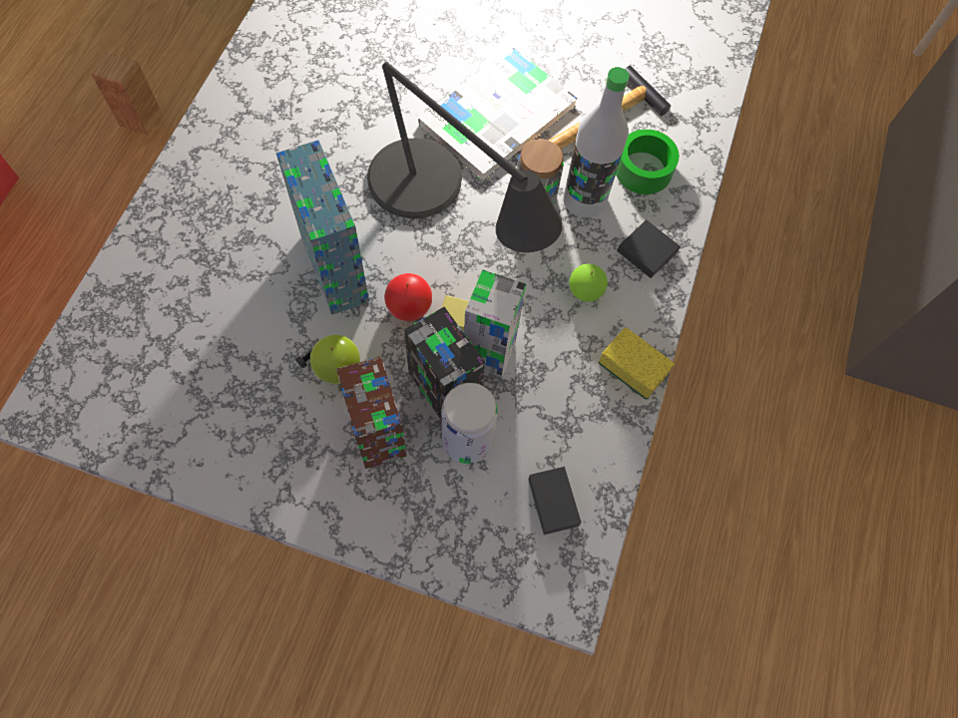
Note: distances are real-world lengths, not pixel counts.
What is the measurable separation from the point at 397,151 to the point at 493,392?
469mm

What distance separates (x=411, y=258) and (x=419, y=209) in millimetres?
87

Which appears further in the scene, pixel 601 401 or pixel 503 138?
pixel 503 138

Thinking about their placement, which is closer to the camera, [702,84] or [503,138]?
[503,138]

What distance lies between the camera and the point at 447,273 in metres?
1.36

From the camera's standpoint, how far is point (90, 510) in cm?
195.3

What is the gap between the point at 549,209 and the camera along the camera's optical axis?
1121mm

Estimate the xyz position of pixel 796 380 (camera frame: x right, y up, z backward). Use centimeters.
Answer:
(83.2, -5.6, -215.5)

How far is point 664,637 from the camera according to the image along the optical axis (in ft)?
6.19

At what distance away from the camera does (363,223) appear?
1388 millimetres

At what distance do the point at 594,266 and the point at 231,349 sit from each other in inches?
23.12

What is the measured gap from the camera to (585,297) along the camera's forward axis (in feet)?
4.30

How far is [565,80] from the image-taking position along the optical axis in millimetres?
1527

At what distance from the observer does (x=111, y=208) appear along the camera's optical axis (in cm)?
228.5

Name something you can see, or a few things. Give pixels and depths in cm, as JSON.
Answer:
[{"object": "jar", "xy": [468, 423], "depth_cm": 109.7}, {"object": "box", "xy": [372, 412], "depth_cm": 109.7}]

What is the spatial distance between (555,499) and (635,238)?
0.47 m

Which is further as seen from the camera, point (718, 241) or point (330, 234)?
point (718, 241)

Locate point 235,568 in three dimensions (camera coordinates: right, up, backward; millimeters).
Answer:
(-567, -488, -1912)
